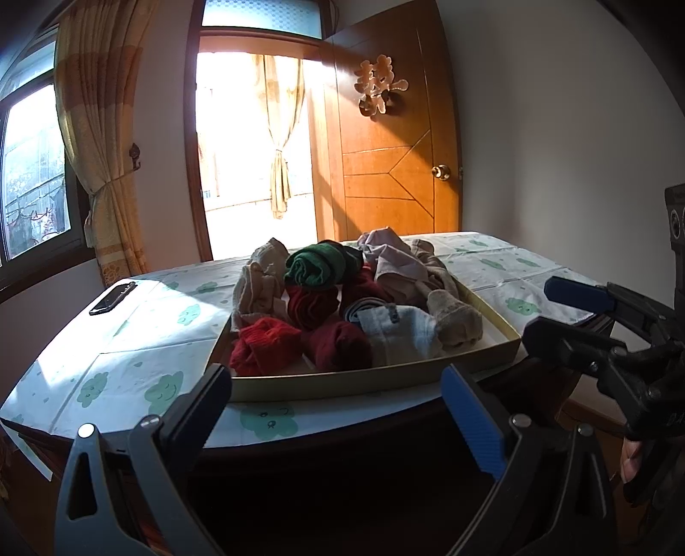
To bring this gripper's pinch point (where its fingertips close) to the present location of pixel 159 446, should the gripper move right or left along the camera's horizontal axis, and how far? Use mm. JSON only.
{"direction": "left", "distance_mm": 51}

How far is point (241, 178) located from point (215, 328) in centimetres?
271.0

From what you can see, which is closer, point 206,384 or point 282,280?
point 206,384

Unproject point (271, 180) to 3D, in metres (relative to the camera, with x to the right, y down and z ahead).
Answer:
(-0.706, -1.266, 2.739)

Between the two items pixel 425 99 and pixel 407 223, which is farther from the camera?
pixel 407 223

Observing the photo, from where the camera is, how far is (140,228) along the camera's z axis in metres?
0.862

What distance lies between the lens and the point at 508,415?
6.4 cm

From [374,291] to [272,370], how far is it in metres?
0.146

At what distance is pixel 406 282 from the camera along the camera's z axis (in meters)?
0.308

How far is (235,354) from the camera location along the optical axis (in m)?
0.232

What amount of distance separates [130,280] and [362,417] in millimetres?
715

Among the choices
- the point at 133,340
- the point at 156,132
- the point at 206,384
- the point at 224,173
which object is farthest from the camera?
the point at 224,173

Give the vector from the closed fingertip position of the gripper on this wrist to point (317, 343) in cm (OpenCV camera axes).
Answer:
(-1.5, 1.2, 10.5)

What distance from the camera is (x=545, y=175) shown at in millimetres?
609

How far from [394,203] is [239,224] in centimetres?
206.6

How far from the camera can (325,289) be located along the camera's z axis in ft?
0.947

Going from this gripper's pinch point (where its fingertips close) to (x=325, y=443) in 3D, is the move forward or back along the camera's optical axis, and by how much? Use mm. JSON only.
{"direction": "forward", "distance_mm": 40}

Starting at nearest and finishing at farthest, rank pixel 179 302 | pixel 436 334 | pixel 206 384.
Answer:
pixel 206 384
pixel 436 334
pixel 179 302

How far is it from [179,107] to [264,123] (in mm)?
1941

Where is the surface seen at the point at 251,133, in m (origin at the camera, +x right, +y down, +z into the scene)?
(-0.909, -1.739, 2.407)

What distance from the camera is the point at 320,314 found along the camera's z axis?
30.0cm

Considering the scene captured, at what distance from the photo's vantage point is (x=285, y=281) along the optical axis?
31.8 cm

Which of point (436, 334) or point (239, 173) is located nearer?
point (436, 334)

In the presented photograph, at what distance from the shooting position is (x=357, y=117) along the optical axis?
1.101m

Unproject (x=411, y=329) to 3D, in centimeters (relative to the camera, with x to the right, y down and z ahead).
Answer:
(7.3, 3.6, 23.7)

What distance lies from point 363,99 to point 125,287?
4.117 feet

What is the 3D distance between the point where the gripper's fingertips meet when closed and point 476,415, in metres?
0.076
